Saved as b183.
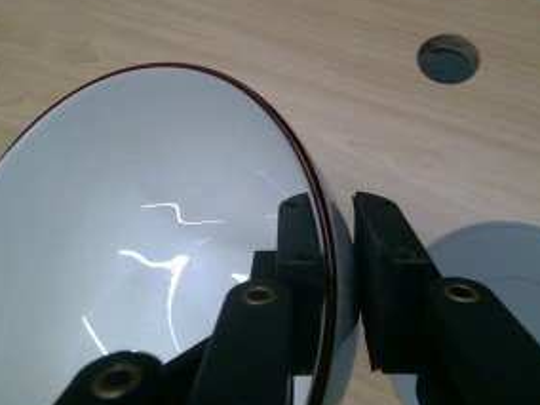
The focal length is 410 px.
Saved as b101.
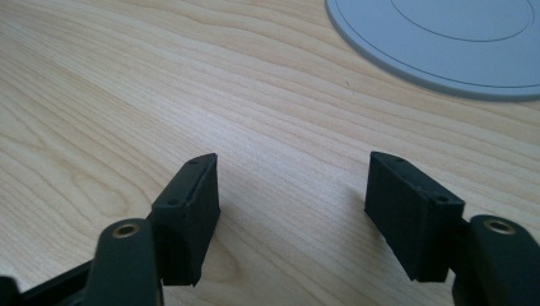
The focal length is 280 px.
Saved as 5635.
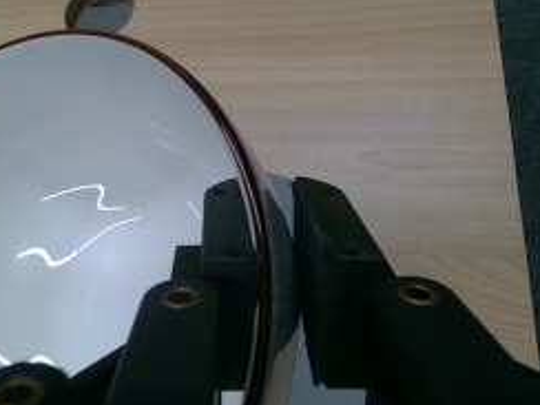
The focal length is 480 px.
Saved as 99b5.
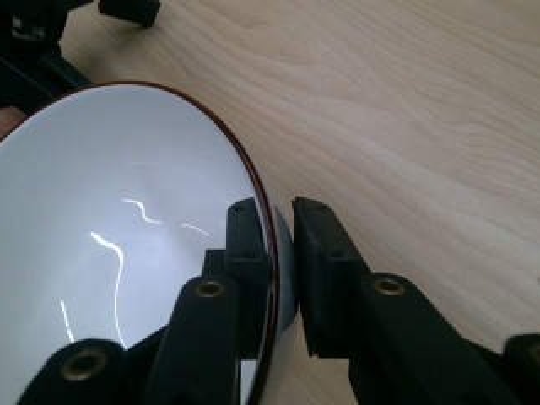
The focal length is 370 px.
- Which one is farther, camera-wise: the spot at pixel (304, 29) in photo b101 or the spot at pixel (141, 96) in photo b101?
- Of the two, the spot at pixel (304, 29) in photo b101 and the spot at pixel (141, 96) in photo b101, the farther is the spot at pixel (304, 29) in photo b101.
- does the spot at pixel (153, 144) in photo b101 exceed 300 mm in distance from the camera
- no
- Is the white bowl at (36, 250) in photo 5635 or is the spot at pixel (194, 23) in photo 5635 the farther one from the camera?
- Out of the white bowl at (36, 250) in photo 5635 and the spot at pixel (194, 23) in photo 5635, the one further from the camera is the spot at pixel (194, 23) in photo 5635.
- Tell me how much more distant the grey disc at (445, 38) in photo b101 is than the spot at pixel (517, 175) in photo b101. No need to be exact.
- The additional distance from the camera to the grey disc at (445, 38) in photo b101, beyond the spot at pixel (517, 175) in photo b101, is 35 mm.
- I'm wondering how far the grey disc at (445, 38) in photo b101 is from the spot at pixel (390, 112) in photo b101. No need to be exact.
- From the spot at pixel (390, 112) in photo b101 to the grey disc at (445, 38) in photo b101 it is 60 mm.
